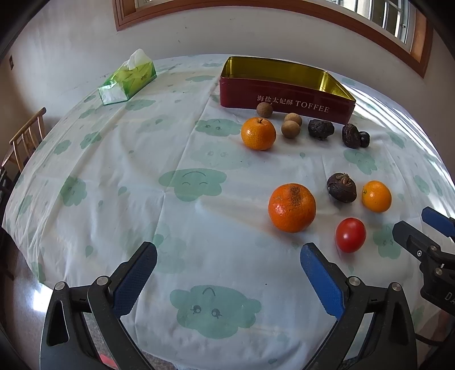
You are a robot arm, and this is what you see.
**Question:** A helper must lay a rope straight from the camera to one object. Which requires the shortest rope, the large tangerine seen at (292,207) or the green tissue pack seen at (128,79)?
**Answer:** The large tangerine.

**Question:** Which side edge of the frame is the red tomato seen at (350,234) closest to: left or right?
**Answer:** Right.

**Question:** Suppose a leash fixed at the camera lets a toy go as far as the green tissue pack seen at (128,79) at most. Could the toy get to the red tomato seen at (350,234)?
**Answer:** Yes.

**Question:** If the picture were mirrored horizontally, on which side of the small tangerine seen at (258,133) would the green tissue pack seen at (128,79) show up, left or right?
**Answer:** Right.

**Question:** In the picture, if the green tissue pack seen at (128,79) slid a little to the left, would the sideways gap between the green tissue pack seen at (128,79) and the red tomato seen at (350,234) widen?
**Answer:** Yes.

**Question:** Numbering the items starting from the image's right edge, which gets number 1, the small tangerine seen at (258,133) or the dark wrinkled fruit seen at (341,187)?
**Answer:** The dark wrinkled fruit.

